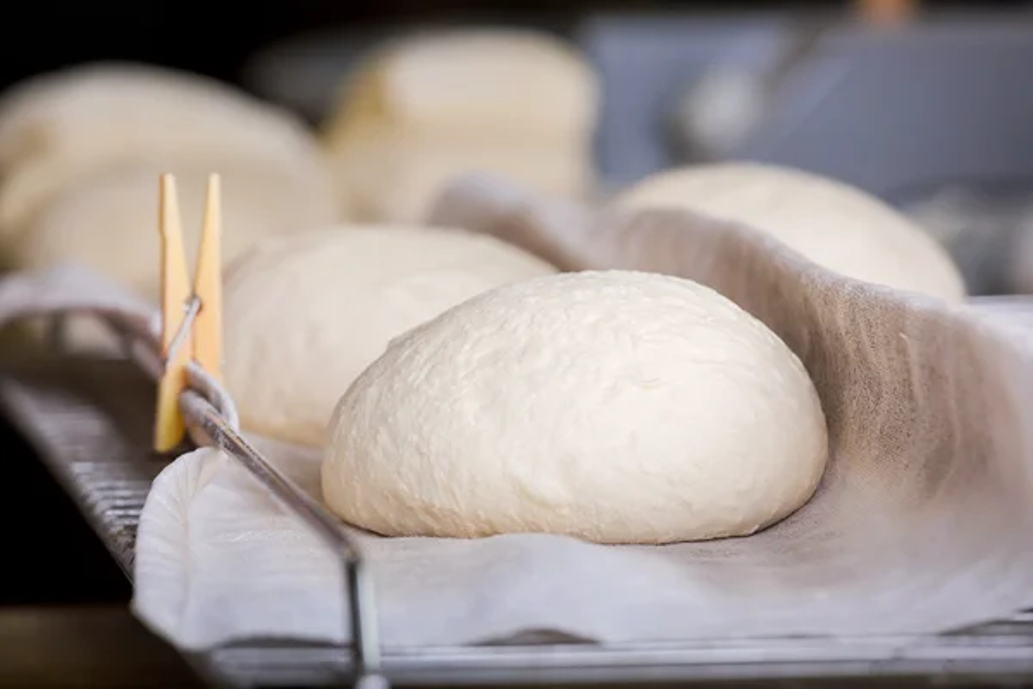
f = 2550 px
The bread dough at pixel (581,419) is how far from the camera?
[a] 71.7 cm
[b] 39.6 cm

[a] 71.7 cm

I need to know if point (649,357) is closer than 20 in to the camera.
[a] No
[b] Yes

[a] No

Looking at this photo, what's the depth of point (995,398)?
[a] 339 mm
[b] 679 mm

[b] 679 mm

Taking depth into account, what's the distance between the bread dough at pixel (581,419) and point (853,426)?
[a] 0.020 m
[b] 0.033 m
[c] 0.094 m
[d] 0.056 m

[c] 0.094 m

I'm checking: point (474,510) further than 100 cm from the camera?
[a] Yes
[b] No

[b] No

